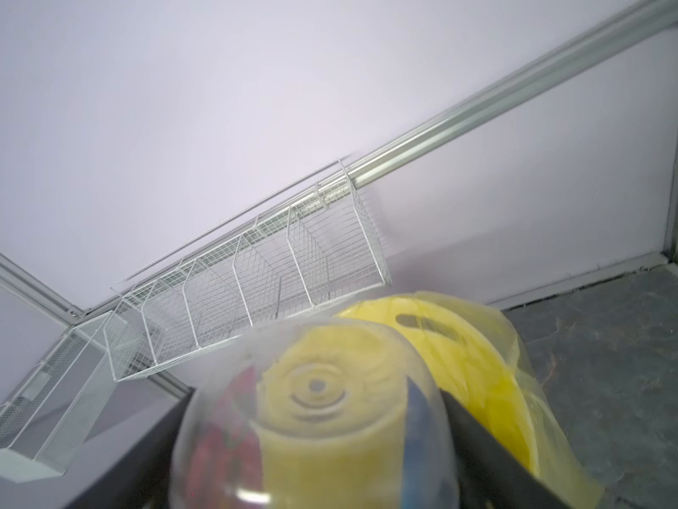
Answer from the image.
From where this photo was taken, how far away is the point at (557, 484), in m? 0.20 m
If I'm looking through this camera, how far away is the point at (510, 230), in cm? 55 cm
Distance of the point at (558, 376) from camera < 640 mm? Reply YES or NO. YES
